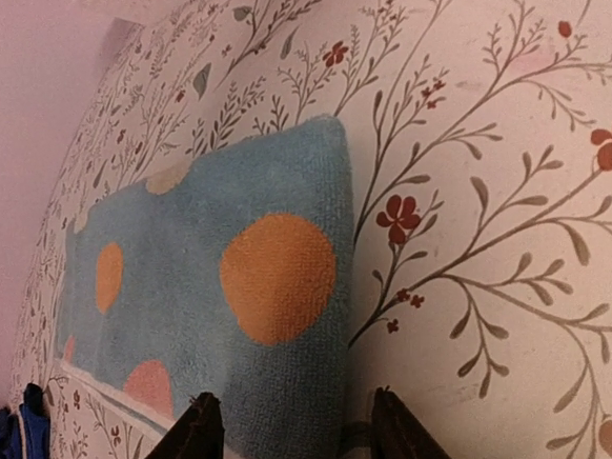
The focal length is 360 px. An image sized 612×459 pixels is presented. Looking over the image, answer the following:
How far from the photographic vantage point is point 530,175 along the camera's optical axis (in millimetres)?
89

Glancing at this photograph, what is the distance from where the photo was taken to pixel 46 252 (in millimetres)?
378

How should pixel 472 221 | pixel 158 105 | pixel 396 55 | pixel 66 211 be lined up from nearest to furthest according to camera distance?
pixel 472 221 → pixel 396 55 → pixel 158 105 → pixel 66 211

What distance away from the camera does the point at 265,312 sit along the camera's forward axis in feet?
0.377

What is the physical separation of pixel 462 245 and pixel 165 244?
0.421 ft

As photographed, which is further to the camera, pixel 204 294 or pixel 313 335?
pixel 204 294

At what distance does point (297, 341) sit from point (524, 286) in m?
0.068

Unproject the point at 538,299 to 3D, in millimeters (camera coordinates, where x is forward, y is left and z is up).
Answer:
(80, -61, -18)

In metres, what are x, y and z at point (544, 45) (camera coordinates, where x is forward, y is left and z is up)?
(0.093, -0.082, 0.062)

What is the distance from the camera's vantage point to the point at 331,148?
0.400 feet

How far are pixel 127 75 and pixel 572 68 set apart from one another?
424 millimetres

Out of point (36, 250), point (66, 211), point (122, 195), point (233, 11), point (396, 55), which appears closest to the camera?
point (396, 55)

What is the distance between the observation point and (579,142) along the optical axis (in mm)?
81

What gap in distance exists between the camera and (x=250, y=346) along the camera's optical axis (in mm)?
114

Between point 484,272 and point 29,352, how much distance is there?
1.631 feet

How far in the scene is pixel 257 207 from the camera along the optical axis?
0.131 metres

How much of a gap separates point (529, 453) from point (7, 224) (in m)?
0.600

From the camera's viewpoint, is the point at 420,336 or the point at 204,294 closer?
the point at 420,336

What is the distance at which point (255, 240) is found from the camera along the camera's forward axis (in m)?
0.127

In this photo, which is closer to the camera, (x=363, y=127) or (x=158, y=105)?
(x=363, y=127)

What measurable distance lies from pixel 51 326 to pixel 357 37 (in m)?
0.379

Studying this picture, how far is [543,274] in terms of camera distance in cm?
8.1

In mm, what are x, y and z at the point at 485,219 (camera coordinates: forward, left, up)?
(95, -52, 3)
